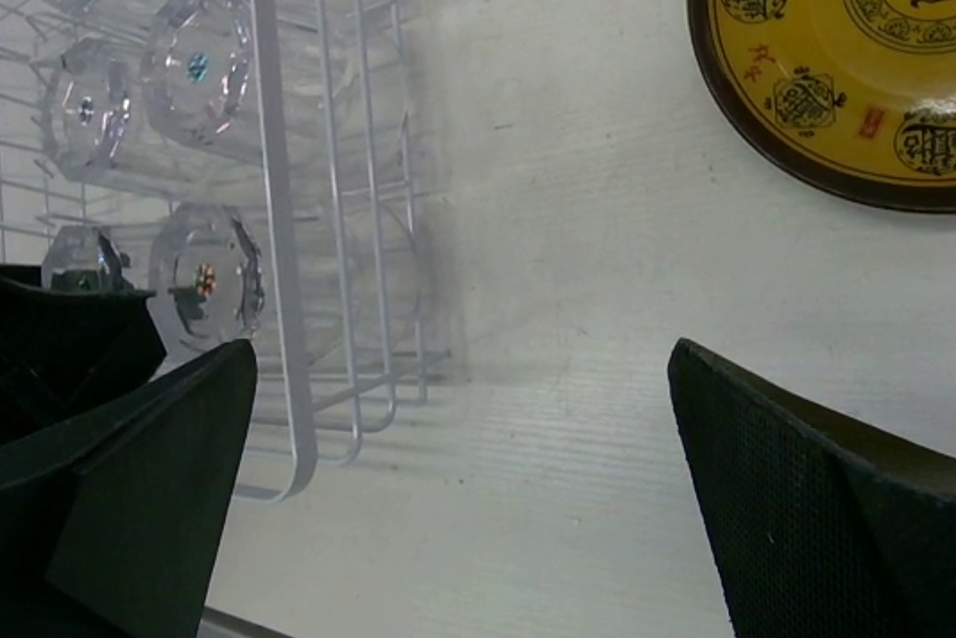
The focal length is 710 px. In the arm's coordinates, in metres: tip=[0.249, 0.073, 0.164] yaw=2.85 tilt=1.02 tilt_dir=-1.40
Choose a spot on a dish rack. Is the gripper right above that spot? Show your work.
Dish rack: pixel (328, 396)
Spot straight below the gripper: (695, 286)
Error right in the picture: about -0.194 m
Error up in the picture: about -0.067 m
Picture right, in the arm's axes = (cos(yaw), sin(yaw)) = (cos(2.85), sin(2.85)) = (-0.958, 0.287)
Picture up, in the arm's axes = (-sin(yaw), cos(yaw)) = (-0.287, -0.958)
Move = error right * picture right + error up * picture up = -0.194 * (-0.958, 0.287) + (-0.067) * (-0.287, -0.958) = (0.205, 0.009) m
New position = tip + move = (0.249, 0.073) + (0.205, 0.009) = (0.454, 0.082) m
Distance to move = sqrt(0.205^2 + 0.009^2) = 0.205 m
Lined up (within 0.02 m)? 0.205 >= 0.02, so no
